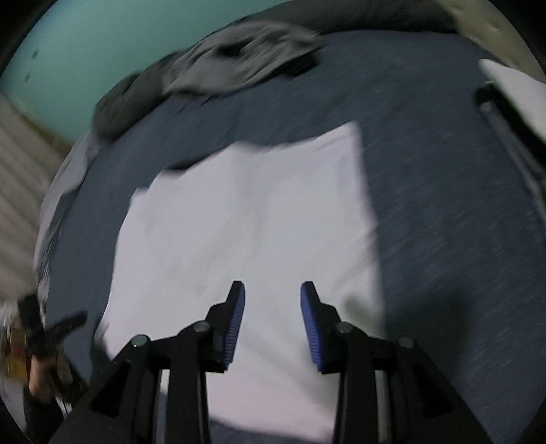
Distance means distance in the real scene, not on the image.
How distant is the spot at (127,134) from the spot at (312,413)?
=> 45.3 inches
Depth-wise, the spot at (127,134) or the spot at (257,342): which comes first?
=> the spot at (257,342)
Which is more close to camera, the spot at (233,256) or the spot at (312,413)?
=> the spot at (312,413)
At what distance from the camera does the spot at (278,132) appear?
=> 12.5 inches
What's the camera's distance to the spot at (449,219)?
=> 6.6 inches
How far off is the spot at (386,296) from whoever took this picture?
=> 6.6 inches
